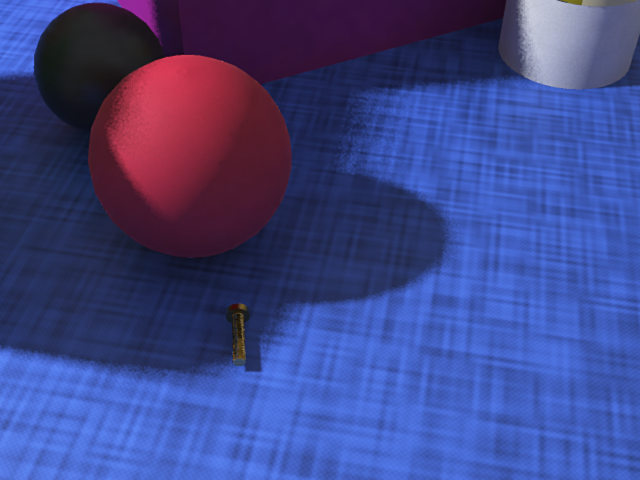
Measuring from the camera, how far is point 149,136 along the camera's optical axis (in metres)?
0.26

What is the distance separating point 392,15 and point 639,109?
11.5cm

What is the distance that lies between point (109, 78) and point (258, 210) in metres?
0.09

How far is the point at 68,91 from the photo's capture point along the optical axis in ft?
1.06

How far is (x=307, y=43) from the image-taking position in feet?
1.25

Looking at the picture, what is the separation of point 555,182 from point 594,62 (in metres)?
0.07

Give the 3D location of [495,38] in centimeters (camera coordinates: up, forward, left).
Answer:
(9.5, 41.3, -8.3)

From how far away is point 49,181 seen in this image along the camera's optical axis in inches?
13.14

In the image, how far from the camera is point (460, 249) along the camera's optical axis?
1.016 feet

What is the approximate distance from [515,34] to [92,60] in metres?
0.18

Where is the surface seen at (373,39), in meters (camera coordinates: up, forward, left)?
(0.091, 0.397, -0.024)

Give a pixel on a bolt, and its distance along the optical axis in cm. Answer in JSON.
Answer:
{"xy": [238, 331], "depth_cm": 27.4}

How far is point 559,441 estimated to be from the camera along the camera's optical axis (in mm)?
253

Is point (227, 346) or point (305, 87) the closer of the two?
point (227, 346)

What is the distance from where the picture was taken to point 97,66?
1.048 ft

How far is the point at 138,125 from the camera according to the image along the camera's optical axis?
0.857ft

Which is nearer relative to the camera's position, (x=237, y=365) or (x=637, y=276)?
(x=237, y=365)

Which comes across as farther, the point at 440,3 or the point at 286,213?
the point at 440,3
